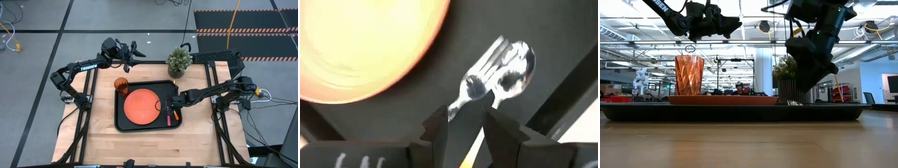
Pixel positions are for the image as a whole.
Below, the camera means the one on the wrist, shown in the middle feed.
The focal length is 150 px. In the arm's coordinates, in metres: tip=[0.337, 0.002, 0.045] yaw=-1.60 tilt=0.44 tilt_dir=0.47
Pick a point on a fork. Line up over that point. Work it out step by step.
Fork: pixel (479, 79)
Where the gripper would land: (470, 103)
Gap right in the picture ≈ 0.009 m
Gap up in the picture ≈ 0.025 m
Picture right, in the arm's axes = (cos(yaw), sin(yaw)) = (cos(-1.60), sin(-1.60)) = (-0.029, -1.000)
Picture up, in the arm's axes = (-sin(yaw), cos(yaw)) = (1.000, -0.029)
Move = gap right × picture right + gap up × picture up = 0.009 × (-0.029, -1.000) + 0.025 × (1.000, -0.029) = (0.025, -0.010) m
Target = tip + move = (0.337, 0.002) + (0.025, -0.010) = (0.362, -0.008) m
Length of the move = √(0.025² + (-0.010)²) = 0.027 m
Lined up already (within 0.02 m)? 0.027 ≥ 0.02, so no
